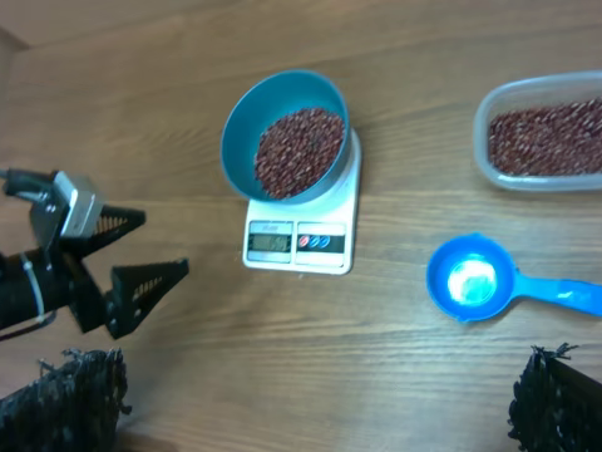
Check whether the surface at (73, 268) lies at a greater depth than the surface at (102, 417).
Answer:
Yes.
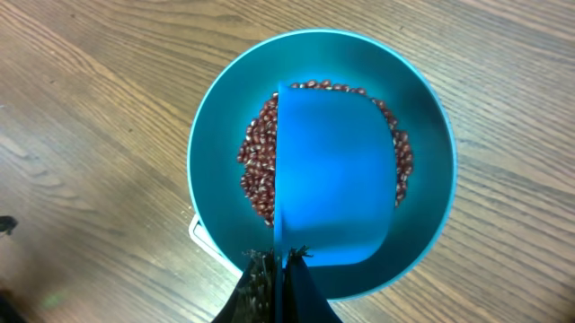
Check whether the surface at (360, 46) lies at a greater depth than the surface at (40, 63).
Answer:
No.
